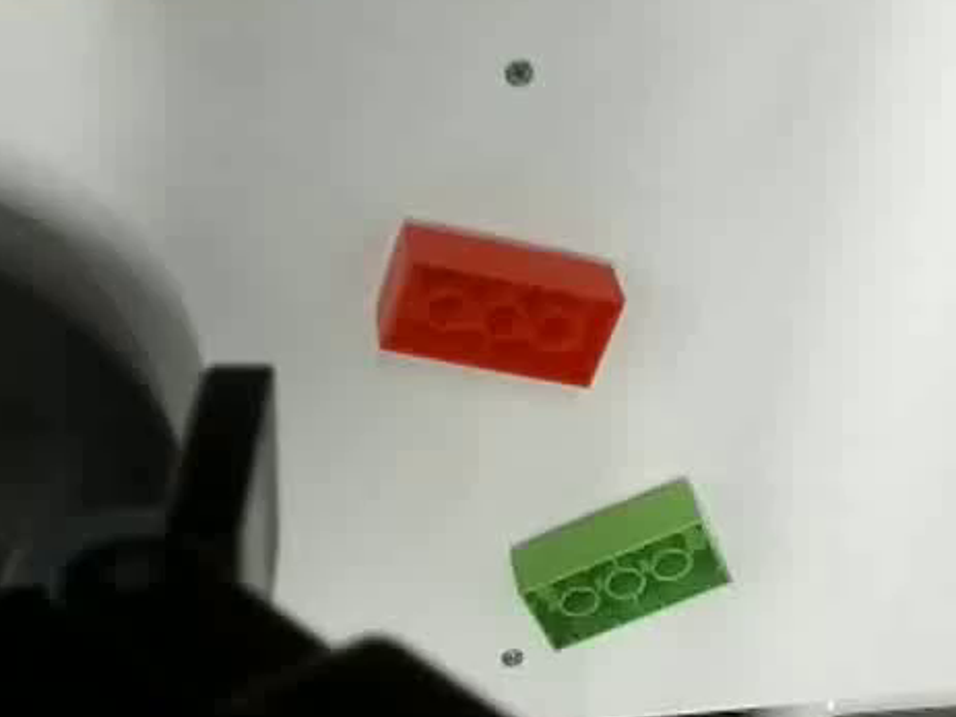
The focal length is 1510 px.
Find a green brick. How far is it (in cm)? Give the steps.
Pixel: (618, 560)
Endpoints: (523, 603), (709, 529)
Span in the image = √((709 − 523)² + (603 − 529)²) = 200 px
Physical span ≈ 6.6 cm
Depth = focal length × physical span ÷ span in the image = 1510 × 6.6 ÷ 200 = 49.8 cm
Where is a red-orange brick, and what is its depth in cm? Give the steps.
Pixel: (498, 302)
Endpoints: (383, 283), (617, 326)
Span in the image = √((617 − 383)² + (326 − 283)²) = 238 px
Physical span ≈ 7.0 cm
Depth = focal length × physical span ÷ span in the image = 1510 × 7.0 ÷ 238 = 44.4 cm
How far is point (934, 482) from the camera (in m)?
0.504
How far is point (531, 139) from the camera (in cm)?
42.4
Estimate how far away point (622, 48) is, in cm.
41.0
